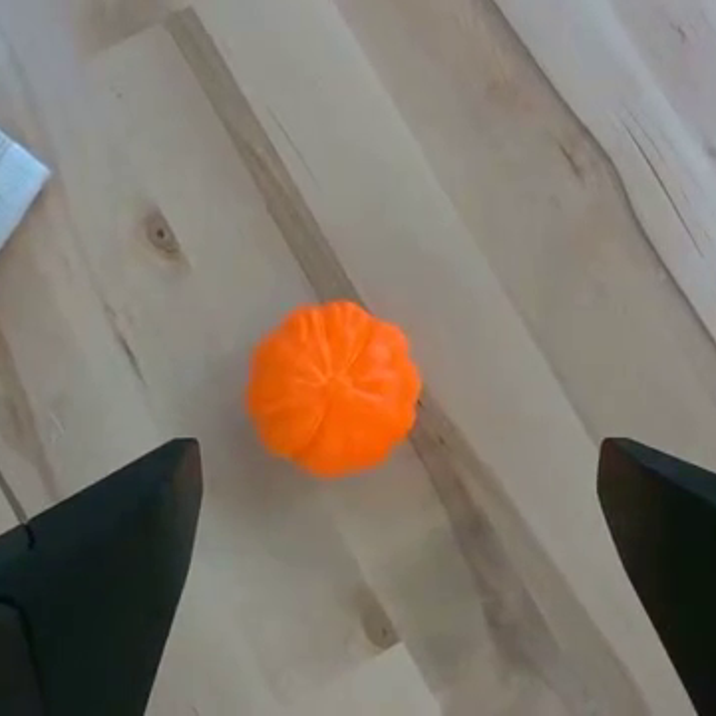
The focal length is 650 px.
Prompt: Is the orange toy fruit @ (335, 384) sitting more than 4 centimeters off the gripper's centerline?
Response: No

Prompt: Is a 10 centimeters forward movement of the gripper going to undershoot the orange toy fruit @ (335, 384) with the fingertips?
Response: No

